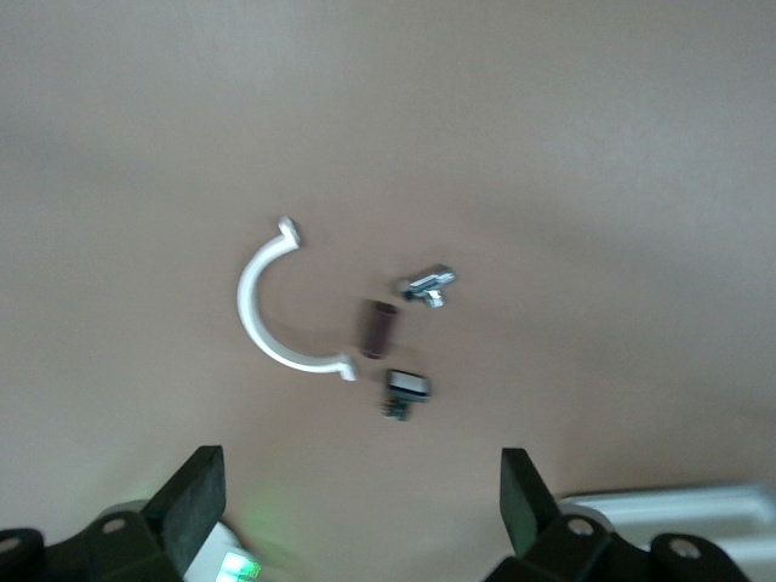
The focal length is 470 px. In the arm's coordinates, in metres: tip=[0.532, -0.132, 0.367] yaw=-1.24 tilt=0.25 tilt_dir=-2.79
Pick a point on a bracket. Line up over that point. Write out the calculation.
Bracket: pixel (247, 298)
Spot straight below the gripper: (379, 240)
Error right in the image ≈ -0.148 m
Error up in the image ≈ -0.060 m
Image right, in the arm's axes = (cos(yaw), sin(yaw)) = (cos(-1.24), sin(-1.24)) = (0.325, -0.946)
Image up, in the arm's axes = (-sin(yaw), cos(yaw)) = (0.946, 0.325)
Move = error right * image right + error up * image up = -0.148 * (0.325, -0.946) + (-0.060) * (0.946, 0.325) = (-0.105, 0.121) m
New position = tip + move = (0.532, -0.132) + (-0.105, 0.121) = (0.427, -0.011) m
Length of the move = sqrt((-0.105)^2 + 0.121^2) = 0.160 m
Lined up before the move (within 0.02 m)? 0.160 >= 0.02, so no
